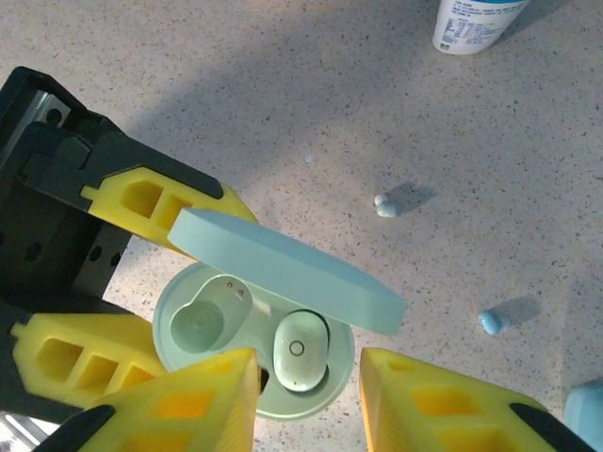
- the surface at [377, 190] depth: 369 mm.
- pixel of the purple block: Can't see any purple block.
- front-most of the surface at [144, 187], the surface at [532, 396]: The surface at [144, 187].
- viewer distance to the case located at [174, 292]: 104 mm.
